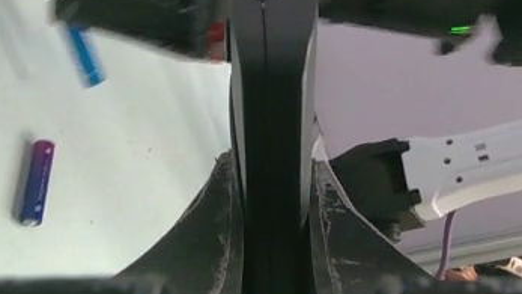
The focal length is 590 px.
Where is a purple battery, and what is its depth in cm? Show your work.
Position in the image: (30, 211)
Edge pixels: (28, 224), (44, 140)
Apparent span = sqrt((44 - 28)^2 + (224 - 140)^2) = 86 px
Physical span ≈ 4.3 cm
Distance = focal length * physical span / apparent span = 590 * 4.3 / 86 = 29.5 cm
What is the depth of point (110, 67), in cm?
38.3
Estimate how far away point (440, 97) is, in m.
0.83
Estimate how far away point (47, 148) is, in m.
0.29
